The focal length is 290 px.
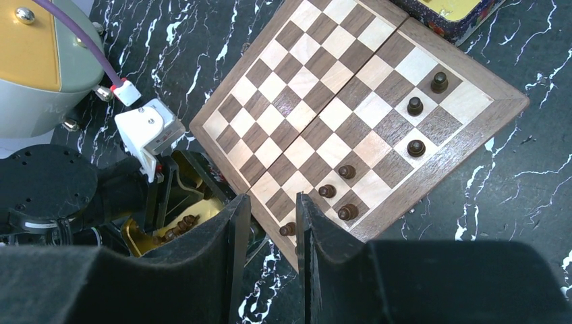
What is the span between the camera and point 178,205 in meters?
0.375

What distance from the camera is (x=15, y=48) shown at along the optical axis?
1.345ft

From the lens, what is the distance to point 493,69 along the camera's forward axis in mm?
293

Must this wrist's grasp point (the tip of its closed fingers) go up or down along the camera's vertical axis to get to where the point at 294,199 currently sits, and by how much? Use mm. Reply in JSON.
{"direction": "down", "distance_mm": 23}

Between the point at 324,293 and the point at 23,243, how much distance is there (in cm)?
28.9

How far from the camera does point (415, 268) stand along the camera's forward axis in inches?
1.29

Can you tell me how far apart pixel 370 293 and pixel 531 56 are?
350 mm

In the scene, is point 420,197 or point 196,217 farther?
point 196,217

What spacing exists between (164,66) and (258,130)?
9.56 inches

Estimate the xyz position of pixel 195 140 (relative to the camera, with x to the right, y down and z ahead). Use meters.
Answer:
(-0.142, -0.038, 0.455)

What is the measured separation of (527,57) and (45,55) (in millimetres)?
625

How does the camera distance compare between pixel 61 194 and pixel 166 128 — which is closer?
pixel 61 194

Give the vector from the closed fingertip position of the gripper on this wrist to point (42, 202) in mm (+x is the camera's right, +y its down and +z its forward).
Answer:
(-177, 11, 71)

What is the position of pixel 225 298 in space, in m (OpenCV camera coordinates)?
(-0.020, 0.045, 0.098)

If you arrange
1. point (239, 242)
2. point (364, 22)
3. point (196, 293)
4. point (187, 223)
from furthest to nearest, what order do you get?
point (187, 223) → point (364, 22) → point (239, 242) → point (196, 293)

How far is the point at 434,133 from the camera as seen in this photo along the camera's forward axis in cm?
29.0

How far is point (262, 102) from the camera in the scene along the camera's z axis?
1.242ft

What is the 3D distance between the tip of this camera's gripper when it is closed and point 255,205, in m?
0.227

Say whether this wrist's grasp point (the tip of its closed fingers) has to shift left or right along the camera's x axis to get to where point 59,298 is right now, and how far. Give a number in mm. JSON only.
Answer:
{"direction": "left", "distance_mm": 17}

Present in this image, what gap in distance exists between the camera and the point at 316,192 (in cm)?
33.8

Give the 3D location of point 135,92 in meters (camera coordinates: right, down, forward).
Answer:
(-0.146, -0.071, 0.282)

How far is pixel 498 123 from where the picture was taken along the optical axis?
26.7cm

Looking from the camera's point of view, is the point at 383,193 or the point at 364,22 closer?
the point at 383,193

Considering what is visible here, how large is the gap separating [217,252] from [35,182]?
0.716 feet

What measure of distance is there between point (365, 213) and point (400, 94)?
131mm

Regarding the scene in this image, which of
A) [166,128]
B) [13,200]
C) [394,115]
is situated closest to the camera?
[13,200]

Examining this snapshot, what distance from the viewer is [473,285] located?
32mm
